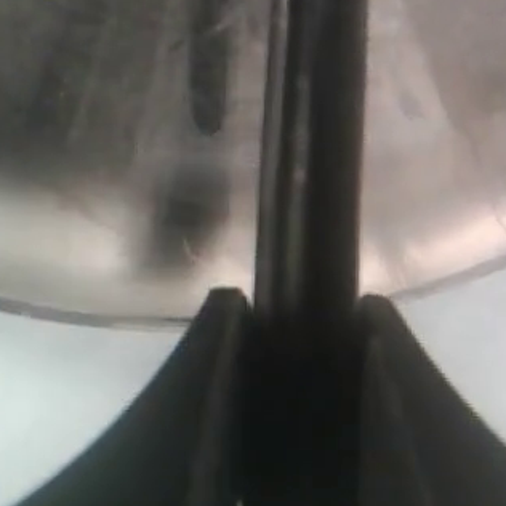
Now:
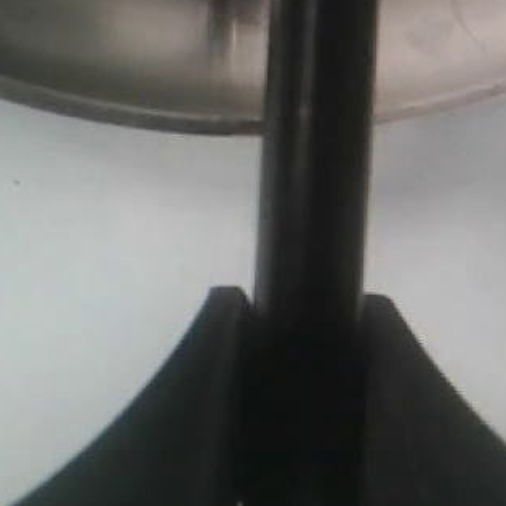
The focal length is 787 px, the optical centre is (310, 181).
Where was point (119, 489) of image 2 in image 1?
on the gripper
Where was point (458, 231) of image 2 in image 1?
hidden
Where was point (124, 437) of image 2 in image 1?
on the gripper
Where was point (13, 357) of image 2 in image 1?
out of view
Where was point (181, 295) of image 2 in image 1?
out of view
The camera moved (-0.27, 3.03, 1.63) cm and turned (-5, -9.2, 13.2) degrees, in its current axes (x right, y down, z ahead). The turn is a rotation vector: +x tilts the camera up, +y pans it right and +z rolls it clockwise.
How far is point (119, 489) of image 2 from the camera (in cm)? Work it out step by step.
In image 1: it moves with the camera, so can't triangulate
Depth ~ 7.2 cm
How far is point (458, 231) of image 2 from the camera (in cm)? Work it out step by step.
In image 1: hidden, so can't triangulate
Depth ~ 16.5 cm
